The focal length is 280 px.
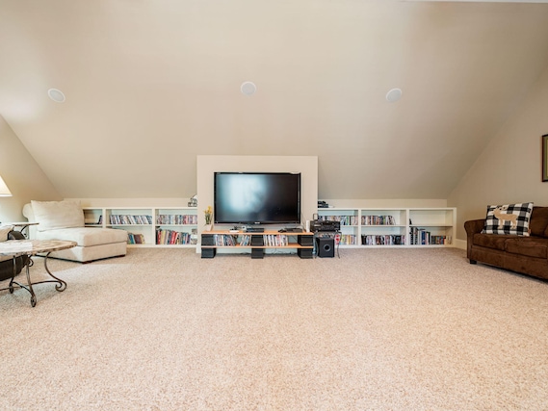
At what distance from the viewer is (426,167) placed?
530 centimetres

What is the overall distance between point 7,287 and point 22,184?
2.67 meters

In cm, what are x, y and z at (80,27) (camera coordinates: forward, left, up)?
(321, 227, 209)

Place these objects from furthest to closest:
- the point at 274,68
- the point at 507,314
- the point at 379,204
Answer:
the point at 379,204
the point at 274,68
the point at 507,314

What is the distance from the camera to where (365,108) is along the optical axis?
14.1ft

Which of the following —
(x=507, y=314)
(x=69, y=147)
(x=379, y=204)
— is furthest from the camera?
(x=379, y=204)

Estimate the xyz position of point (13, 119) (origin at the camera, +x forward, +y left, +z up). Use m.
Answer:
(4.26, 4.09, 1.35)

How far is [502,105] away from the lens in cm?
446

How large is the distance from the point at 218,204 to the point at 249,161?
955 mm

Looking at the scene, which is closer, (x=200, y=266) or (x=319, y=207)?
(x=200, y=266)

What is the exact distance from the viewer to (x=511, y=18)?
11.5 feet

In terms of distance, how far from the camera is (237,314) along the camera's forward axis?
227 cm

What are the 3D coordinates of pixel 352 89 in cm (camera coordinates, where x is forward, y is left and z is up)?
(407, -110, 165)

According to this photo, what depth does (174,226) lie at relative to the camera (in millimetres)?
5562

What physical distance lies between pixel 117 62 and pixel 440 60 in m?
4.23

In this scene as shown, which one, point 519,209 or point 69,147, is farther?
point 69,147

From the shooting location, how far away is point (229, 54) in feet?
11.7

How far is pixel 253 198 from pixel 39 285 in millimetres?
2945

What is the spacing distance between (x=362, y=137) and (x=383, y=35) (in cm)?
156

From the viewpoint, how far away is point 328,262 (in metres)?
4.29

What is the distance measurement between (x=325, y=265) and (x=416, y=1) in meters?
3.34

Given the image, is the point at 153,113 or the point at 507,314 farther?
the point at 153,113

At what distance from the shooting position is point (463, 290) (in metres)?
2.98
